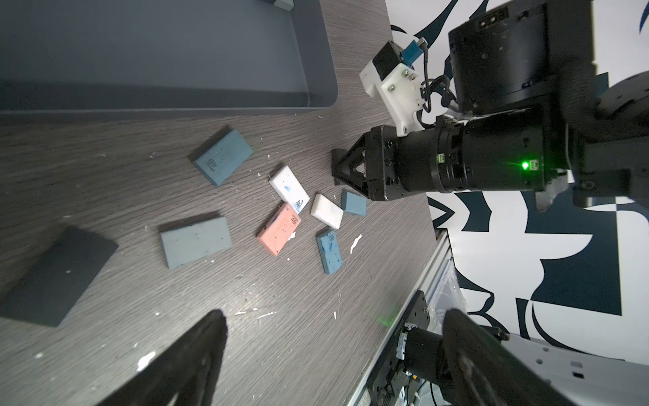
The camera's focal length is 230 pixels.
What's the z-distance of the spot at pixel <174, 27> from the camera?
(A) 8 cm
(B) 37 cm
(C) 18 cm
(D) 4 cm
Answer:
(C)
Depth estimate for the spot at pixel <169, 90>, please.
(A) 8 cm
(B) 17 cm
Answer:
(B)
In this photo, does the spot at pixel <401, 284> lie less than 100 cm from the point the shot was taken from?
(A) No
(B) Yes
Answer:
(B)
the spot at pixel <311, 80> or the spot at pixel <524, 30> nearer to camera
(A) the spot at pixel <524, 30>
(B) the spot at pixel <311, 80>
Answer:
(A)
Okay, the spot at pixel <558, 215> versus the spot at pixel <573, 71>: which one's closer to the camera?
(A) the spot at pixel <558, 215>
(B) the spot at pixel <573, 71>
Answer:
(B)
